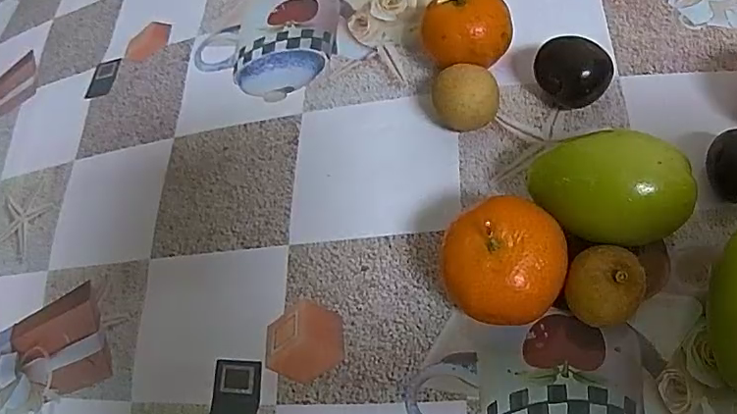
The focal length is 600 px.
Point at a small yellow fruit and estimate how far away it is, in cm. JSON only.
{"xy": [466, 96], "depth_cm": 21.2}
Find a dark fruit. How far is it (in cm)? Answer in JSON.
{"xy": [575, 70], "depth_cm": 20.7}
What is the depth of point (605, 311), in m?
0.17
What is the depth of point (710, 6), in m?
0.23
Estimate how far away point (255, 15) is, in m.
0.28
